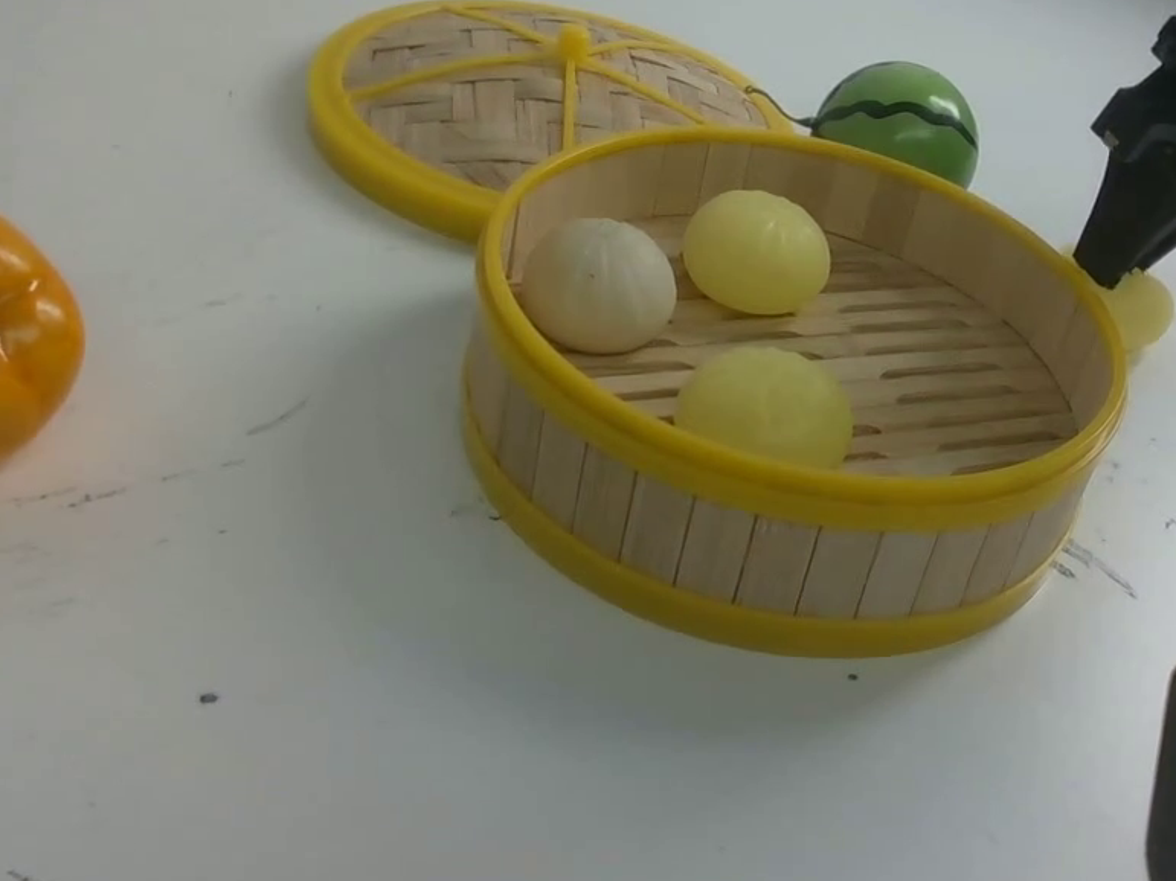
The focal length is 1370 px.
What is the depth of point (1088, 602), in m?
0.453
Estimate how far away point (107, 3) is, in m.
0.646
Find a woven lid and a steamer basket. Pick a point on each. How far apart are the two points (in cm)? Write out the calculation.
Woven lid: pixel (459, 86), depth ~ 57.9 cm
Steamer basket: pixel (873, 558), depth ~ 38.7 cm
Difference across the image ~ 24.0 cm
Depth difference = 57.9 - 38.7 = 19.2 cm
Straight-line distance = sqrt(difference across the image**2 + depth difference**2) = sqrt(24.0**2 + 19.2**2) = 30.7 cm
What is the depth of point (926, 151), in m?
0.577
